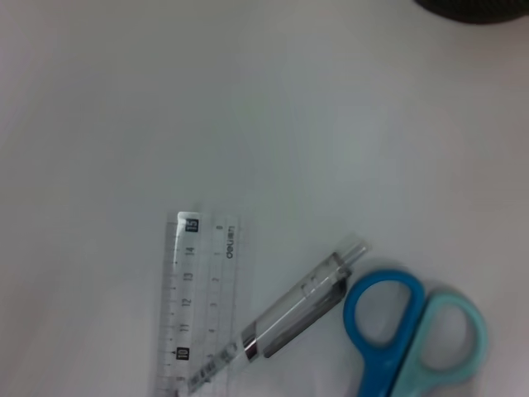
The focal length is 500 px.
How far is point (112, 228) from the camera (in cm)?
21.4
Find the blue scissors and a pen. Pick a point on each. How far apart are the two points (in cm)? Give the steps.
Blue scissors: pixel (413, 331), depth ≈ 19.2 cm
Pen: pixel (302, 306), depth ≈ 19.7 cm
Offset across the image ≈ 4.3 cm
Depth offset = 19.7 − 19.2 = 0.5 cm
Distance = √(offset across the image² + depth offset²) = √(4.3² + 0.5²) = 4.3 cm
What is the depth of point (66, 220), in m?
0.217
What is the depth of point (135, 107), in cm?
21.5
